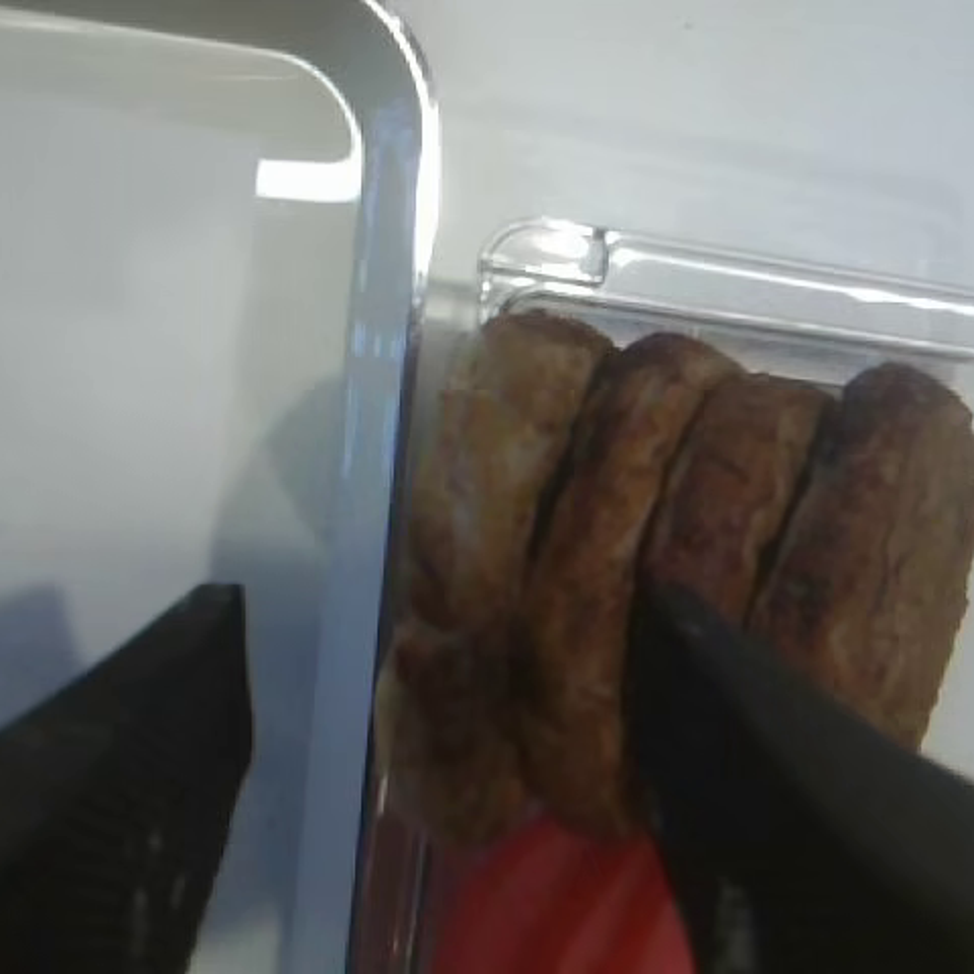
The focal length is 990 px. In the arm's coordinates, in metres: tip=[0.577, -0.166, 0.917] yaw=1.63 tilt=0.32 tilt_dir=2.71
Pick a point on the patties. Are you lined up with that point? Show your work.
Patties: pixel (688, 548)
Spot straight below the gripper: (432, 634)
Offset right in the image ~ 0.042 m
Offset up in the image ~ 0.009 m
Image right, in the arm's axes = (cos(yaw), sin(yaw)) = (cos(1.63), sin(1.63)) = (-0.059, 0.998)
Image up, in the arm's axes = (-sin(yaw), cos(yaw)) = (-0.998, -0.059)
Move = offset right * image right + offset up * image up = 0.042 * (-0.059, 0.998) + 0.009 * (-0.998, -0.059) = (-0.011, 0.041) m
New position = tip + move = (0.577, -0.166) + (-0.011, 0.041) = (0.566, -0.125) m
Length of the move = sqrt((-0.011)**2 + 0.041**2) = 0.042 m
Lined up (within 0.02 m)? 0.042 >= 0.02, so no
